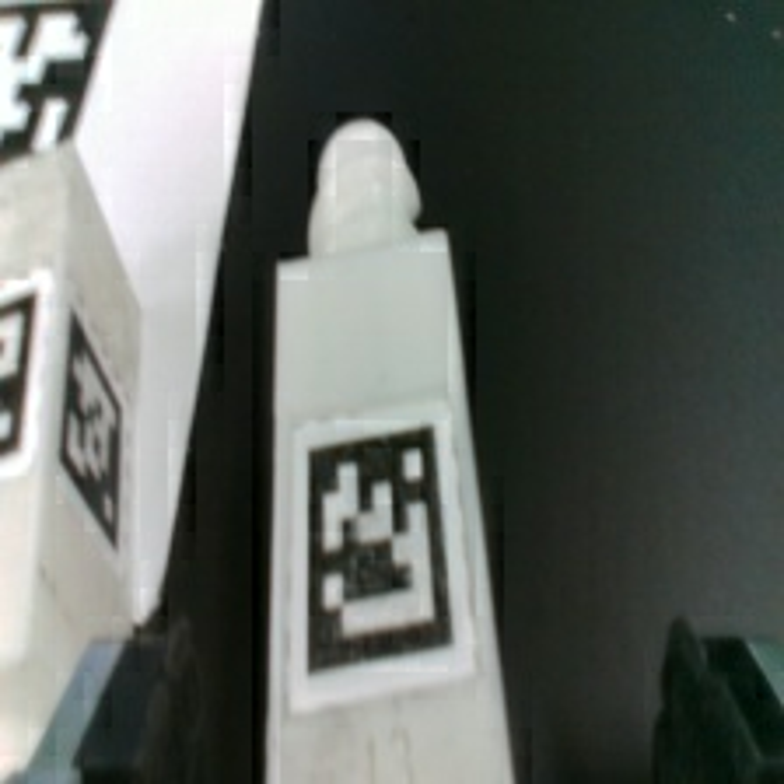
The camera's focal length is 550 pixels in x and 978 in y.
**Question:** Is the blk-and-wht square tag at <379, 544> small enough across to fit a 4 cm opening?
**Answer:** yes

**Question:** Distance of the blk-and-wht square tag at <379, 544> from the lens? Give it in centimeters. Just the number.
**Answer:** 7.8

